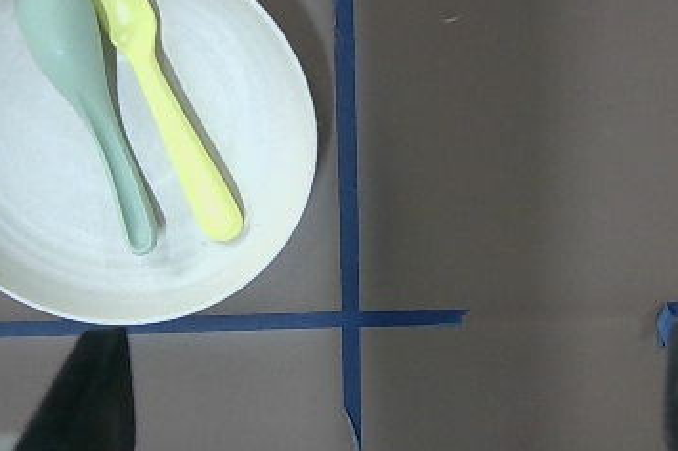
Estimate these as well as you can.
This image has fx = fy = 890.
1. How big is the gap between the gripper tips and the pale-yellow fork (cm)?
approximately 29.3 cm
